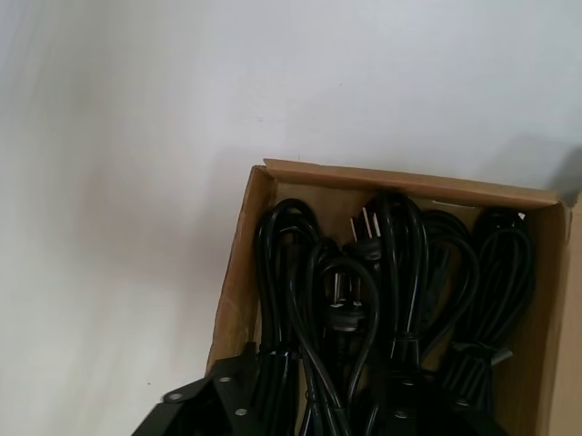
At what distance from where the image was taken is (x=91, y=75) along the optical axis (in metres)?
0.290

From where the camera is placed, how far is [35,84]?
29.4 cm

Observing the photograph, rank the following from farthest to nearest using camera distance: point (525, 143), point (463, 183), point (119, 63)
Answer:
point (119, 63), point (525, 143), point (463, 183)

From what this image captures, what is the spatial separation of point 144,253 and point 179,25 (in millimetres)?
186

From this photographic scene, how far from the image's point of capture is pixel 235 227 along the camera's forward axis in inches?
11.00

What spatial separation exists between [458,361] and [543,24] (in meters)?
0.247

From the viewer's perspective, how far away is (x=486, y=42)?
0.260 metres

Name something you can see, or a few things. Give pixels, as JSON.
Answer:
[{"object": "cables", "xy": [364, 291]}]

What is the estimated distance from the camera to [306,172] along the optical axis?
0.731 ft

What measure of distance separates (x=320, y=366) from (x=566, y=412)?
141mm

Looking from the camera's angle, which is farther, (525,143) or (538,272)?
(525,143)

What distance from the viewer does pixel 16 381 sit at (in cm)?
29.3

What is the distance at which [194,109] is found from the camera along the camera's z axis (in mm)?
283

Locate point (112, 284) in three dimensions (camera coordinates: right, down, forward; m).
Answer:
(-0.147, 0.052, 0.288)

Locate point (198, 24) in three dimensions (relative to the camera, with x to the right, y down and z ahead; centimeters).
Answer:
(-7.5, -15.7, 28.3)

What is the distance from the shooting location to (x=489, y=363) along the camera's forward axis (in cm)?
22.2

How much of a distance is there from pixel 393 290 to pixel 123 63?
272 mm
